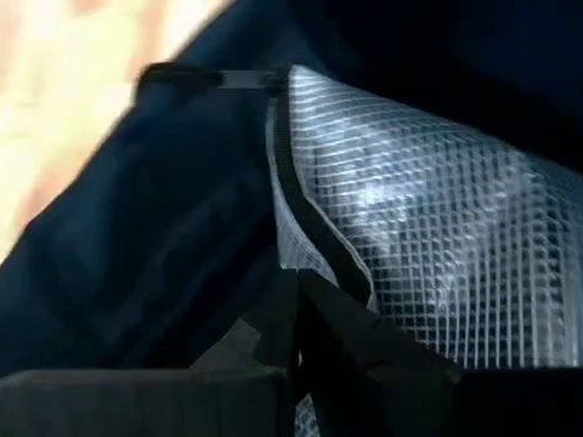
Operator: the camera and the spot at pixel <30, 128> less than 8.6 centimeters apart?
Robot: No
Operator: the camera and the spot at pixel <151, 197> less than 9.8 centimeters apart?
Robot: No
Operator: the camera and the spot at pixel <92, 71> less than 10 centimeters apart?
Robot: No
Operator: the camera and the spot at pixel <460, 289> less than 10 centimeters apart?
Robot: No
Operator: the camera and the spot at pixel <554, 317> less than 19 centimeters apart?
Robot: Yes
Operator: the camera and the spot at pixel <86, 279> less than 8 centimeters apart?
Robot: No
